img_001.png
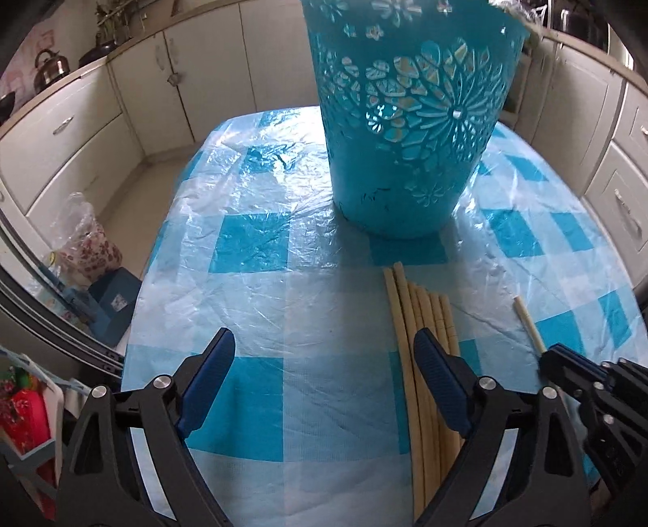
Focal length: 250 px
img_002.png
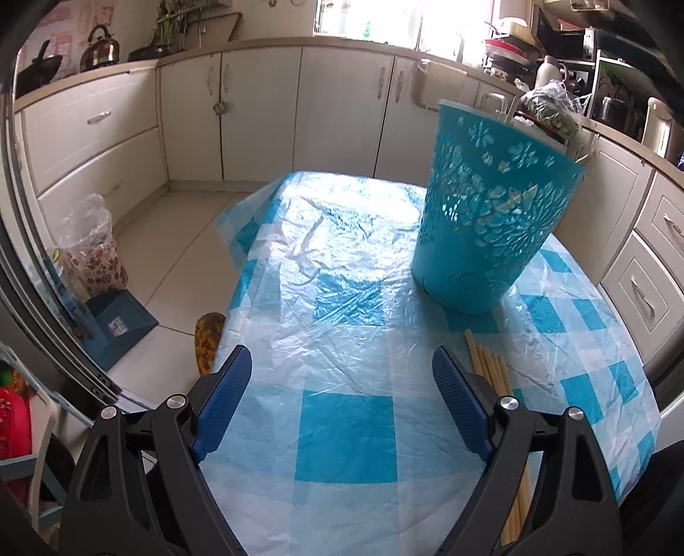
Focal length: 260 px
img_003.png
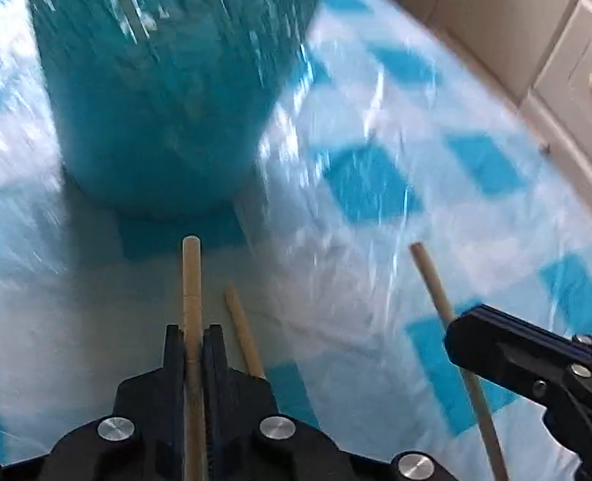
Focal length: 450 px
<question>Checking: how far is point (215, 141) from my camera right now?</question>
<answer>167 mm.</answer>
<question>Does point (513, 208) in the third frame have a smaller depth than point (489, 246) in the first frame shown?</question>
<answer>No.</answer>
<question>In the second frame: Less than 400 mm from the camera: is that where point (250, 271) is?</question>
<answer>Yes.</answer>
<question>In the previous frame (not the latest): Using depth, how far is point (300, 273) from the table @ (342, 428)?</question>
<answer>132 mm.</answer>
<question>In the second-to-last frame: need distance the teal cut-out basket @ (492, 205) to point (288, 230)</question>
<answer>195 mm.</answer>
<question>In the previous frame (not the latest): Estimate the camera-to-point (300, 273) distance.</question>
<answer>223 mm.</answer>
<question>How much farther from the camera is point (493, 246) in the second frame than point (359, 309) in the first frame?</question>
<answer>29 mm.</answer>
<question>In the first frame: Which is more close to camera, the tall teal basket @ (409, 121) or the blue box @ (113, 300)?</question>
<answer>The tall teal basket.</answer>
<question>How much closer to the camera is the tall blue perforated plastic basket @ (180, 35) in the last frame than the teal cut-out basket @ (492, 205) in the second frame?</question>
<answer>31 mm.</answer>
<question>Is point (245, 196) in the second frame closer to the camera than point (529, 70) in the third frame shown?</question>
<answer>No.</answer>
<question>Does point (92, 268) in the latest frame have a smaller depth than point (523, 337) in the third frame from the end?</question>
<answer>No.</answer>
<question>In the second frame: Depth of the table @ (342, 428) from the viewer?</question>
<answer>133 mm.</answer>
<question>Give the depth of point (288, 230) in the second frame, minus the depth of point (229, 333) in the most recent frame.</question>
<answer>95 mm.</answer>
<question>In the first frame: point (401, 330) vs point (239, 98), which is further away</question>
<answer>Point (239, 98).</answer>
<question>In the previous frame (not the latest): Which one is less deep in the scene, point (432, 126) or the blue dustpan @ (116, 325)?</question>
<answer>The blue dustpan @ (116, 325).</answer>
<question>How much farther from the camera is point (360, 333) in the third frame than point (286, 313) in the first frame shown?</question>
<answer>54 mm.</answer>
